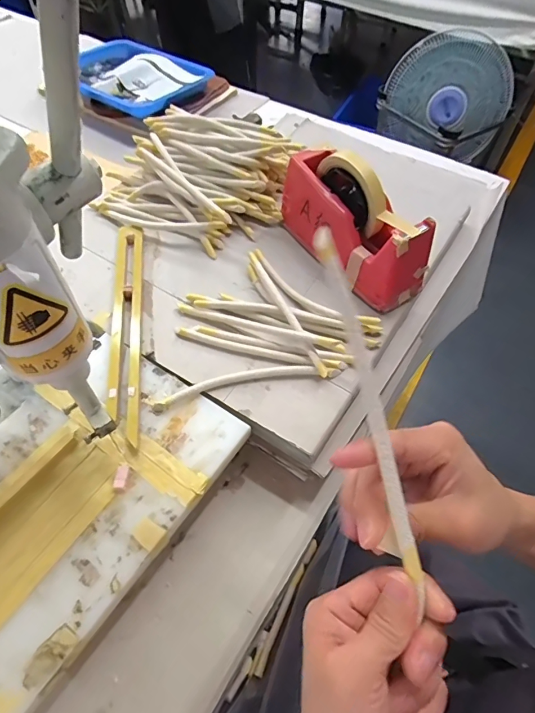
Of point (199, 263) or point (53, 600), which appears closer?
point (53, 600)

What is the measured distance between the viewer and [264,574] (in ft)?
1.325

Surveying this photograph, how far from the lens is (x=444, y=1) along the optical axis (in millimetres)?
1437

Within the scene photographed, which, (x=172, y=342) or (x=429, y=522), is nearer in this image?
(x=429, y=522)

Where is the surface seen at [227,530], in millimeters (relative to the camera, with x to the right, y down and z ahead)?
(-39, 171, 424)

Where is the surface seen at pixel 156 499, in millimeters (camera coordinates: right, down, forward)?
(-97, 125, 377)

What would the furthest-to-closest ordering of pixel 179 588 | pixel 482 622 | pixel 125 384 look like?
pixel 482 622, pixel 125 384, pixel 179 588

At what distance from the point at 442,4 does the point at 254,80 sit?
82.9cm

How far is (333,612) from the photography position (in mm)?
252

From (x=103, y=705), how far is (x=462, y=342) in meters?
1.850

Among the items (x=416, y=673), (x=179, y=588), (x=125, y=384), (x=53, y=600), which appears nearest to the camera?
(x=416, y=673)

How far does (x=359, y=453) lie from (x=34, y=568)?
0.923 ft

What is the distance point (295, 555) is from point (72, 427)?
24.5 centimetres

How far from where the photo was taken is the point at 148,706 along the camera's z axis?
0.344 m

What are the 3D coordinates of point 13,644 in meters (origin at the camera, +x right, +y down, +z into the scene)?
(-0.187, 0.212, 0.319)

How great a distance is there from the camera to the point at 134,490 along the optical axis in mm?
381

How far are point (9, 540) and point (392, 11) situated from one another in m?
2.001

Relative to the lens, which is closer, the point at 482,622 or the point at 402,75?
the point at 482,622

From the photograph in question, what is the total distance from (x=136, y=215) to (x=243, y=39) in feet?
5.432

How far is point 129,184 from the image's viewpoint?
2.024 feet

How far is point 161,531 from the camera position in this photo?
1.192 feet

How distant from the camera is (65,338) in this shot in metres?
0.271

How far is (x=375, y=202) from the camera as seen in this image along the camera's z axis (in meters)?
0.454
